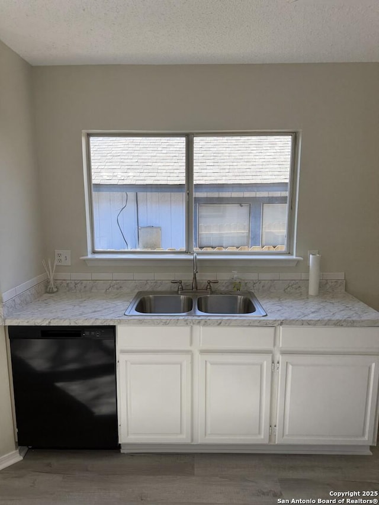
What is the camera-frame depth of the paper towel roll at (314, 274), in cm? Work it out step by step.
Edge pixels: (315, 253), (313, 296)
Physical span parallel to the image plane ≈ 31.7 cm
Span in the image = √((315 − 313)² + (296 − 253)²) = 43 px
Focal length ≈ 290 px
Distance from the camera = focal length × physical span ÷ span in the image = 290 × 31.7 ÷ 43 = 213.8 cm
